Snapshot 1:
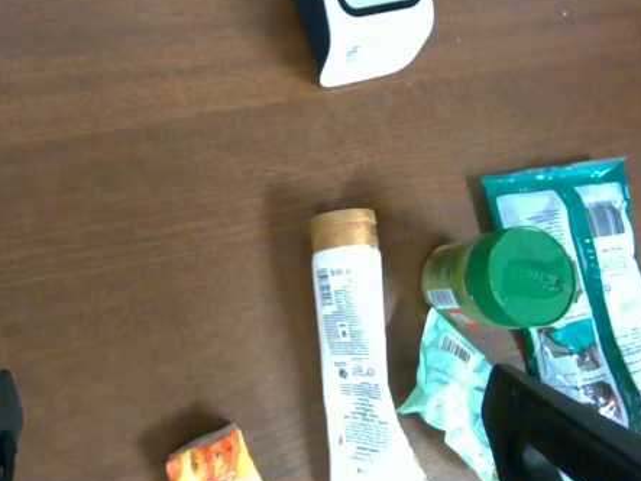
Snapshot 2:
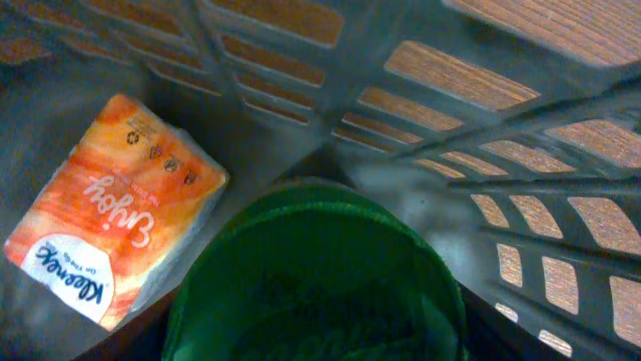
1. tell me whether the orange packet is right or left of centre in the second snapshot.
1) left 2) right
1
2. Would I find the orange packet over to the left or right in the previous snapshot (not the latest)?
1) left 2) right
1
